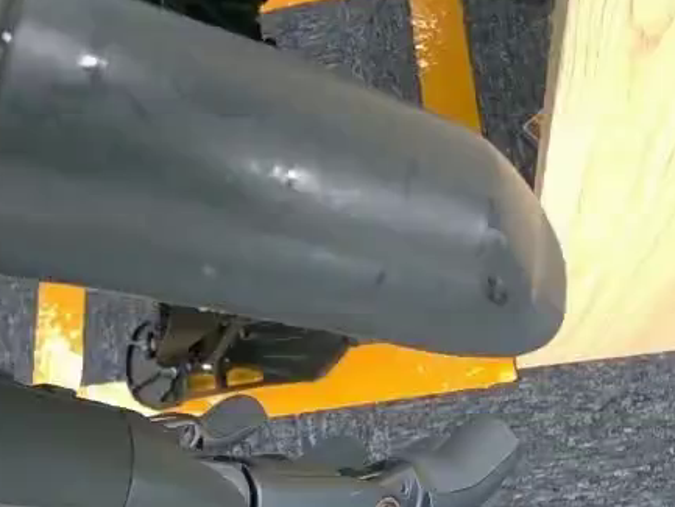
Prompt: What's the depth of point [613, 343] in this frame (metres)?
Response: 0.610

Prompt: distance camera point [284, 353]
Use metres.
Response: 0.698

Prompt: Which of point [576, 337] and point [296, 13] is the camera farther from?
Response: point [296, 13]

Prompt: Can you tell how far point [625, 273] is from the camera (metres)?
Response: 0.439

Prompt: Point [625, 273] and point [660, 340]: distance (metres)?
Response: 0.213

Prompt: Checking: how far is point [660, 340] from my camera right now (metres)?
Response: 0.612

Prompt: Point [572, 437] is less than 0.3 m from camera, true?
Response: no

